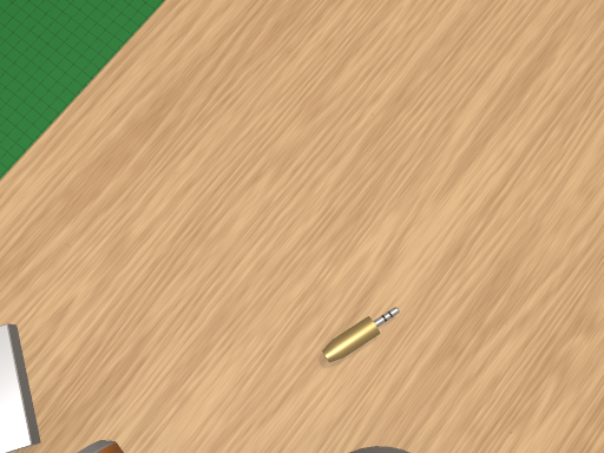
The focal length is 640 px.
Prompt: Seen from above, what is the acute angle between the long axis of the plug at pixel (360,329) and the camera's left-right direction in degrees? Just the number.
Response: 33

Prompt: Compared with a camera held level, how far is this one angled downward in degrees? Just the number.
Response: 77

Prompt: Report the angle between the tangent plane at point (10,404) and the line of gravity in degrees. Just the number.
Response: 90

